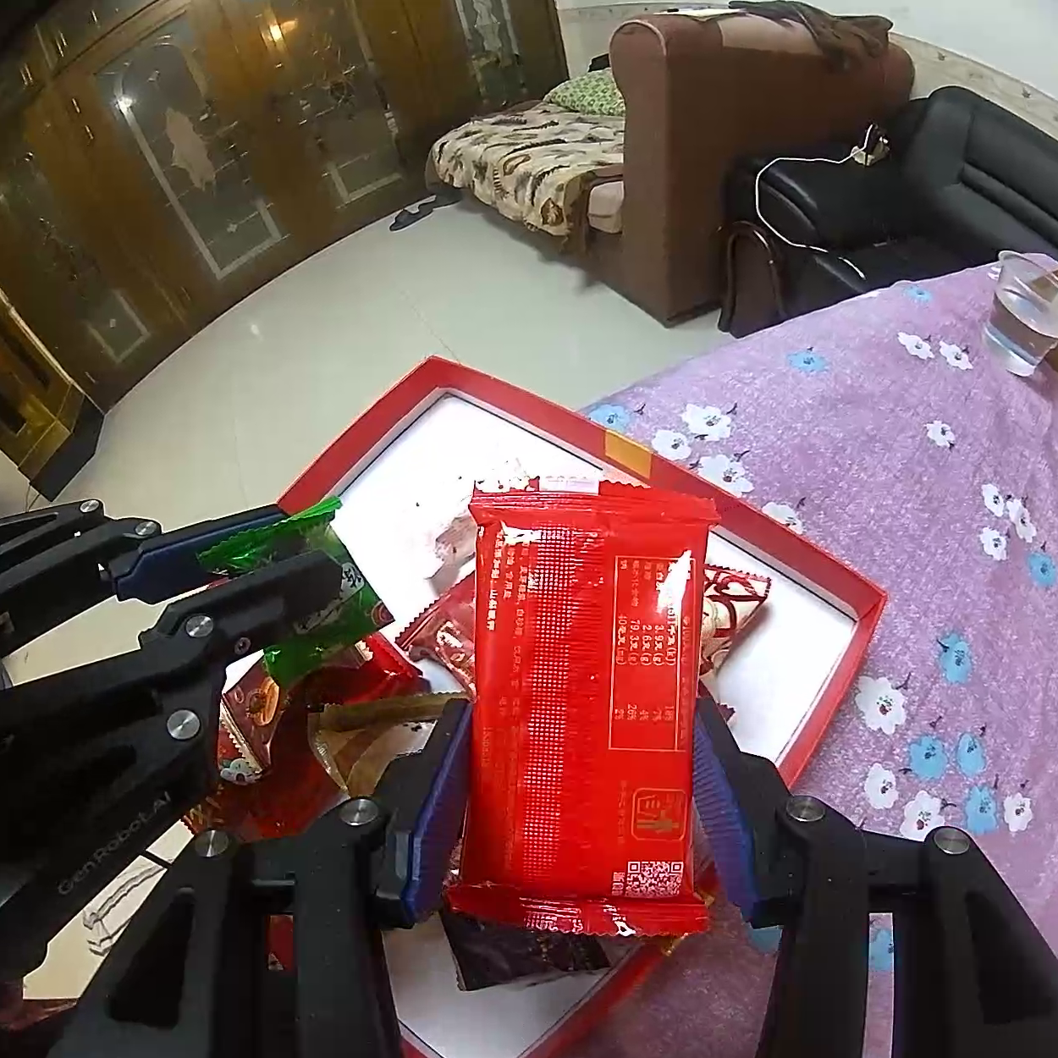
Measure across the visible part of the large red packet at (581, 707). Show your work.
Physical size ≈ 4.8 cm
Edges: (475, 705), (694, 710)
Apparent size = sqrt((694 - 475)^2 + (710 - 705)^2) = 219 px
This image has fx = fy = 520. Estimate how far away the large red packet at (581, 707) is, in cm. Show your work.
Depth = focal length * physical size / apparent size = 520 * 4.8 / 219 = 11.4 cm
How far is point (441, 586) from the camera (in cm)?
21.5
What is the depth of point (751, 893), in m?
0.063
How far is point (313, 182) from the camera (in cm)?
177.8
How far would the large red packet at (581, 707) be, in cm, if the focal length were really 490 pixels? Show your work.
Depth = focal length * physical size / apparent size = 490 * 4.8 / 219 = 10.7 cm
